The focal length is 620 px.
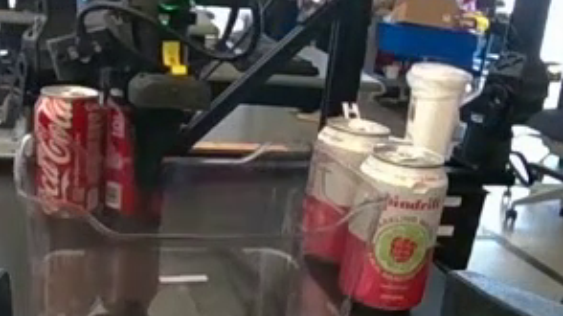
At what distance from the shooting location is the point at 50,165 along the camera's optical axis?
0.576 meters

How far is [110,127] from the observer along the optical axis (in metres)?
0.589

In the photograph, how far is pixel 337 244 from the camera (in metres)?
0.511

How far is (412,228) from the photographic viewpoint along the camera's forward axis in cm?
49.2

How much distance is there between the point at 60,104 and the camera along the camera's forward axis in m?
0.557

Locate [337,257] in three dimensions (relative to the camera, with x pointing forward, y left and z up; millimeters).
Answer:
(514, -44, -81)

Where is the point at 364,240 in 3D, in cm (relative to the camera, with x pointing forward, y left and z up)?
(50.0, -6.3, -6.5)

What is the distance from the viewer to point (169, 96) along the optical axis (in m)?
0.445

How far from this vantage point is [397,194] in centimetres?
48.3

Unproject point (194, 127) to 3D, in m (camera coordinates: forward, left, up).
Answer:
(0.794, 0.114, 0.039)

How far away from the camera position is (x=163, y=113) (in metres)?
0.515

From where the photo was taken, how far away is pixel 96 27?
0.466 meters
